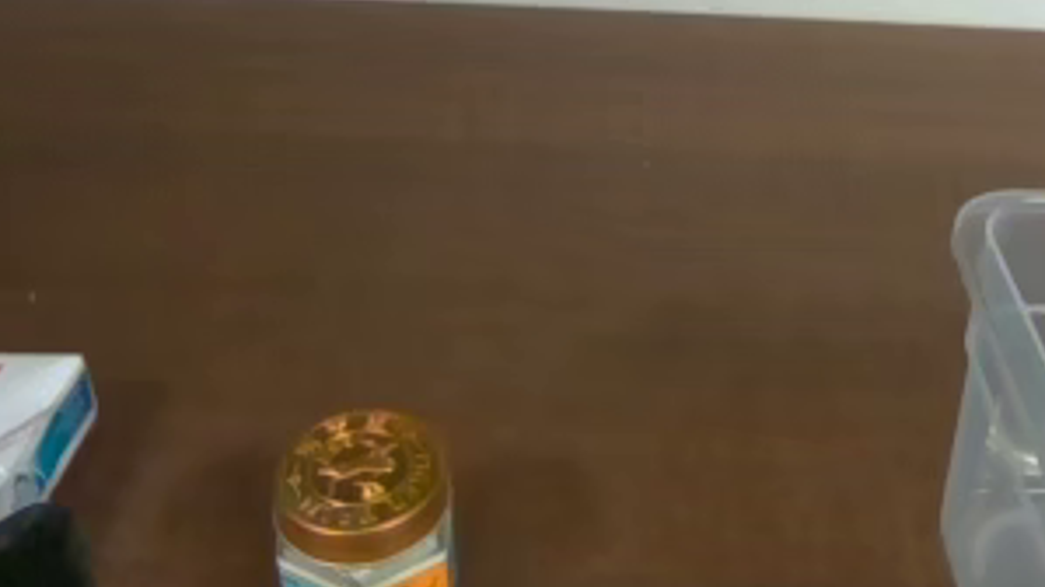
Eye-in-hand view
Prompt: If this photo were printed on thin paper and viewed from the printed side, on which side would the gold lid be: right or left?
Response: Left.

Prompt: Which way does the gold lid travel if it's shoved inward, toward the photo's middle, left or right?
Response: Right.

